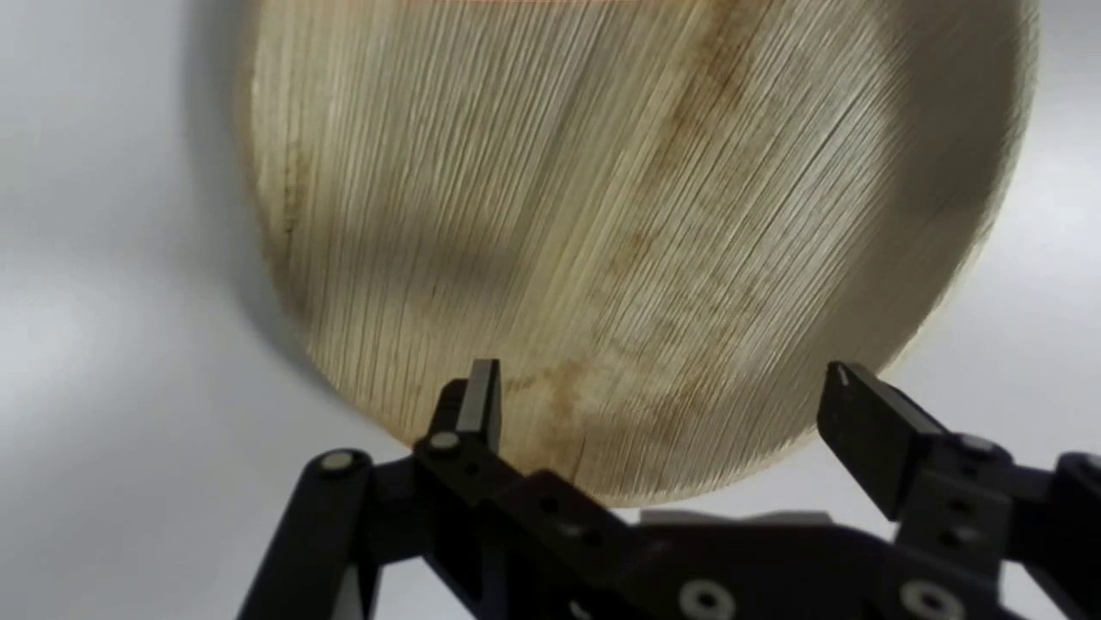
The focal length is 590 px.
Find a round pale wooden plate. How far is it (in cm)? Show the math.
Location: (648, 196)
Edges: (266, 252), (972, 252)
Size in the image = 972 - 266 = 706 px
Real size ≈ 25.6 cm
Distance from the camera = focal length · real size / size in the image = 590 · 25.6 / 706 = 21.4 cm
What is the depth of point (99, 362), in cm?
22.6
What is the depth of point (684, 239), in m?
0.228
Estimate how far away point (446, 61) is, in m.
0.198
